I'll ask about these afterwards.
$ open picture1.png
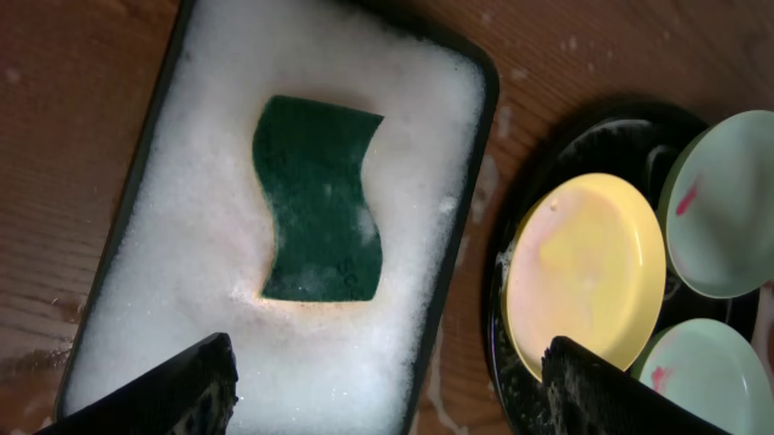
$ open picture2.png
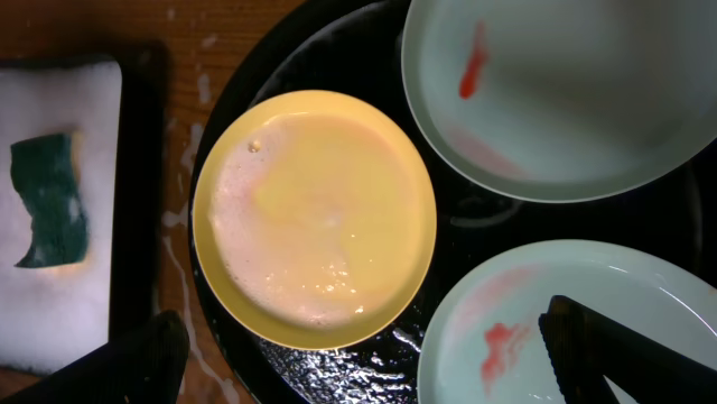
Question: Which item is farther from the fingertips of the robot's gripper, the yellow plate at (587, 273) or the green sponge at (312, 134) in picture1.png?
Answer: The yellow plate.

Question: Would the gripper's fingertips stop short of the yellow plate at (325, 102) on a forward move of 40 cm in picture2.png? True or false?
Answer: False.

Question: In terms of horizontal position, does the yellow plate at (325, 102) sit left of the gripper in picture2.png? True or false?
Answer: True.

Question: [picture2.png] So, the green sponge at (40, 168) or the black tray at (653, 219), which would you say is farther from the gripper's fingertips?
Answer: The green sponge.

